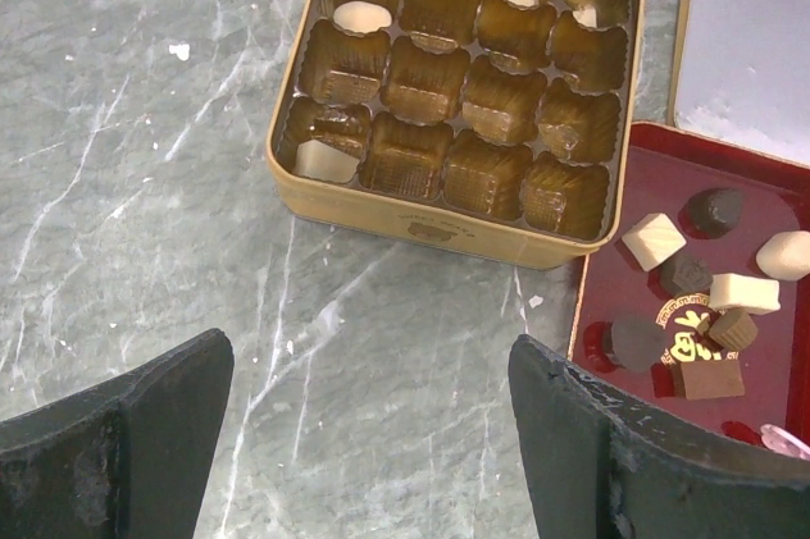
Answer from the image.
Which direction, right or left, in the camera's frame, would you tell someone to slide the cream block at pixel (654, 240) so it sits level with the gripper side to side?
Answer:
Left
Which of the gripper's sides, right or left, faces the cream block at pixel (654, 240) from the wrist camera's view?
Answer:
Right
